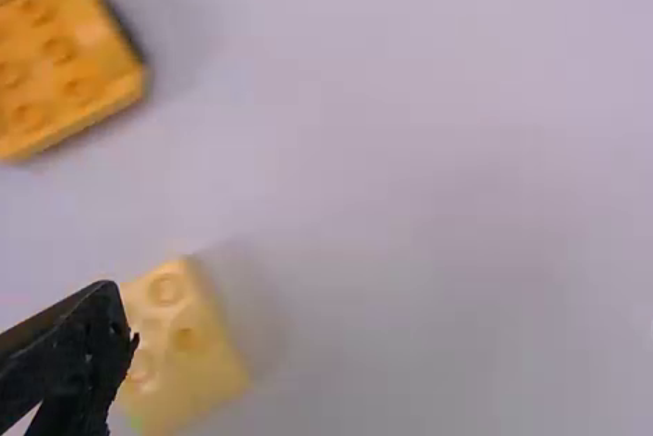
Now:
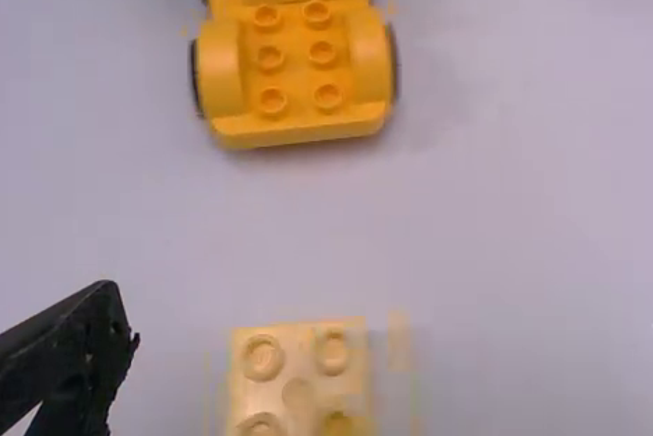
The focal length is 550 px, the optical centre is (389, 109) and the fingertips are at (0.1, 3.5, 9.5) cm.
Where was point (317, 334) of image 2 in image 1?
[149, 281]
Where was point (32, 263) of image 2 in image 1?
out of view
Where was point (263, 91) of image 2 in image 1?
[13, 110]
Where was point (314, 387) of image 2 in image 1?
[161, 318]
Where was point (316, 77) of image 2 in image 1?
[58, 76]
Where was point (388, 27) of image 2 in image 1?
out of view
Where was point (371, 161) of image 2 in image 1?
[149, 119]
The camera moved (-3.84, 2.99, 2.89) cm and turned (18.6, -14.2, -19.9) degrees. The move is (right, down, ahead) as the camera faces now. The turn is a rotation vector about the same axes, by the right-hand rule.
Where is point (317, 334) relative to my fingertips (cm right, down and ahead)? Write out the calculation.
Same point in image 1: (149, 281)
Lens distortion: small
Without the rotation = (149, 281) rotated by (-18.6, 14.2, 19.9) degrees = (199, 396)
Parallax in x = 199 - 317 = -118 px
Pixels from centre = 199 - 389 = -190 px
Depth = (focal length * move right - pixels from centre * move ahead) / parallax = (550 * (-3.84) - (-190) * 2.89) / (-118) = (-2112 - (-549.1)) / (-118) = -1562.9 / (-118) = 13.2 cm
Right of the camera = (x - centre x) * depth / focal length = (317 - 389) * 13.2 / 550 = -1.7 cm
Down from the camera = (y - centre y) * depth / focal length = (334 - 109) * 13.2 / 550 = 5.4 cm
From the fingertips = (right, down, depth) - fingertips = (-1.7, 5.4, 13.2) - (0.1, 3.5, 9.5) = (-1.8, 1.9, 3.7) cm
Between the fingers? no
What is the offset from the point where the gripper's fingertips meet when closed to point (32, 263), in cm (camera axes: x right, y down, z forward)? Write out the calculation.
Same point in image 1: out of view, so can't triangulate
Depth ~ 15.1 cm
Right of the camera = (x - centre x) * depth / focal length = (32 - 389) * 15.1 / 550 = -9.8 cm
Down from the camera = (y - centre y) * depth / focal length = (263 - 109) * 15.1 / 550 = 4.2 cm
From the fingertips = (right, down, depth) - fingertips = (-9.8, 4.2, 15.1) - (0.1, 3.5, 9.5) = (-9.9, 0.7, 5.6) cm
Between the fingers? no
